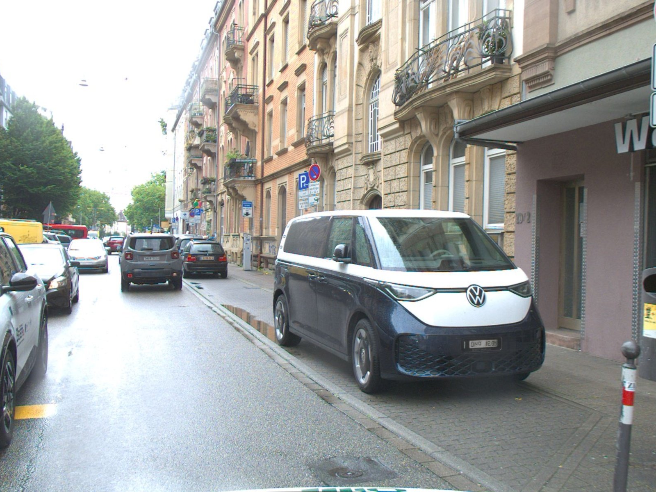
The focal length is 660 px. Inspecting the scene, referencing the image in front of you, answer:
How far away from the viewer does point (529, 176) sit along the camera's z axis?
34.5ft

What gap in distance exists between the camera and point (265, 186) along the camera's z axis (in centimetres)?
3108

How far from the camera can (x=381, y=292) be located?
6.79 metres

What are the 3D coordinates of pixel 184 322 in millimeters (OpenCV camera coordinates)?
(-2746, 1382, 12602)

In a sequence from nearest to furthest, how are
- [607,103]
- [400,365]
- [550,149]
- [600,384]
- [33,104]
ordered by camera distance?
[400,365]
[600,384]
[607,103]
[550,149]
[33,104]

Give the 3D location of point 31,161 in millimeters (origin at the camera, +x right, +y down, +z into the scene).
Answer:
(-27746, -7540, 61544)

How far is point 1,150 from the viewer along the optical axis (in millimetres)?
60379

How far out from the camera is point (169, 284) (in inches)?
758

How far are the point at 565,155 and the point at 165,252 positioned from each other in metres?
12.6

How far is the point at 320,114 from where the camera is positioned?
74.3 ft

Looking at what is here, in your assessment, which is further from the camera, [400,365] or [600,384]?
[600,384]

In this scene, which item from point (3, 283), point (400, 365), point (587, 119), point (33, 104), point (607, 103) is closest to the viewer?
point (3, 283)

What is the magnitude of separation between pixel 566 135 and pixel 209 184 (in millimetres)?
42783

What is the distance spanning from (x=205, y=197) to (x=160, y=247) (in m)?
31.4

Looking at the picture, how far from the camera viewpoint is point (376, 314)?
665cm

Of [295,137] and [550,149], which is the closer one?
[550,149]

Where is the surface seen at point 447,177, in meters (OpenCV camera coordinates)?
(2.51, -1.36, 13.94)

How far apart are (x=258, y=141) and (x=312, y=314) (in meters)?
24.4

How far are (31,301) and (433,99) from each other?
8.88 meters

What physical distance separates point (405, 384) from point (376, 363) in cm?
63

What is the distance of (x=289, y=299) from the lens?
959cm

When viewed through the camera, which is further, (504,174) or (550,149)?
(504,174)

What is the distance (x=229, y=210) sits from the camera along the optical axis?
137 ft
